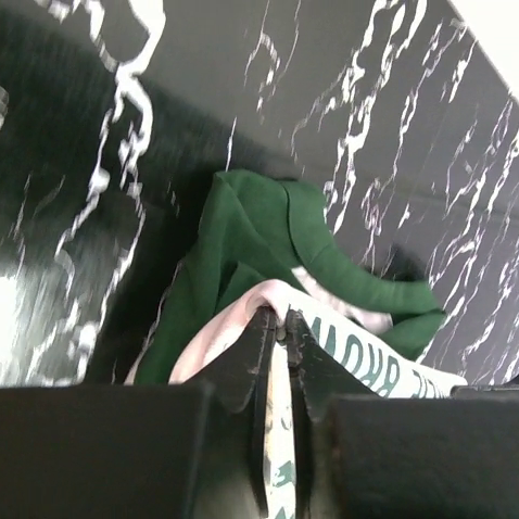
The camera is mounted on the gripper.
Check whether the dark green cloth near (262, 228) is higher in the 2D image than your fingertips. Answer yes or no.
Yes
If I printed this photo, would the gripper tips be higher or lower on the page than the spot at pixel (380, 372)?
Higher
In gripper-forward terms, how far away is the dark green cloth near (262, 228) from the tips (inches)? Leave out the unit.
3.2
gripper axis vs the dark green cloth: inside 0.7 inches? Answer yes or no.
No
